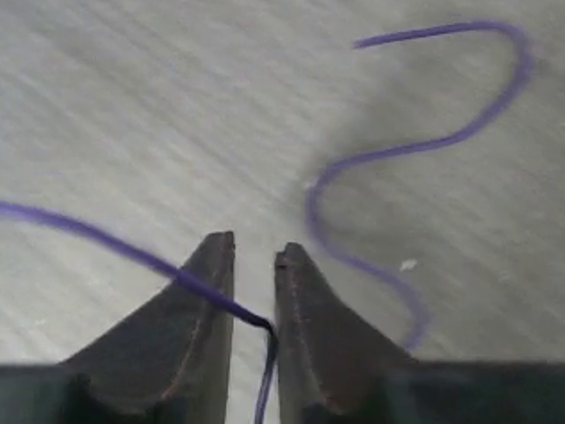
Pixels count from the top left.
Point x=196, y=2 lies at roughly 198 mm from the camera.
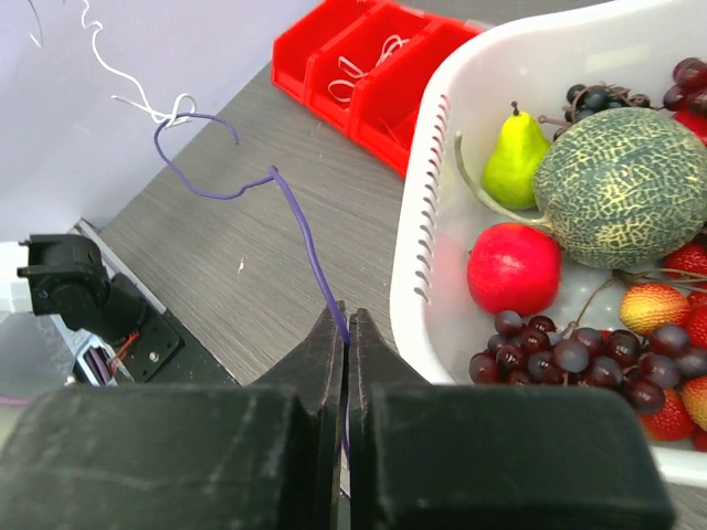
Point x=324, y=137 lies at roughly 612 mm from the camera.
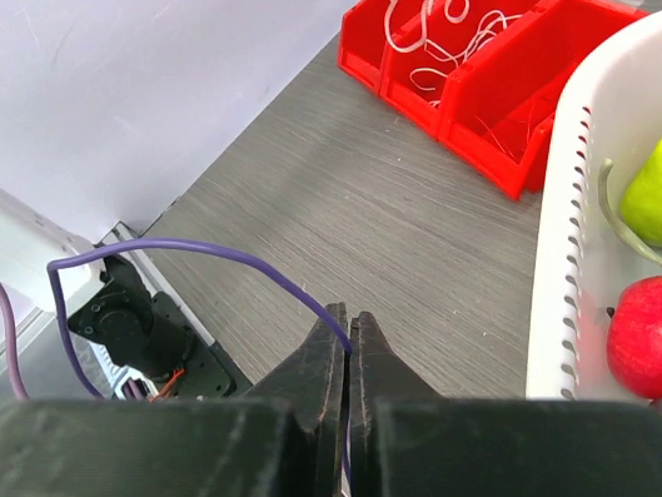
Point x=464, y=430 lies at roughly 33 mm from the camera.
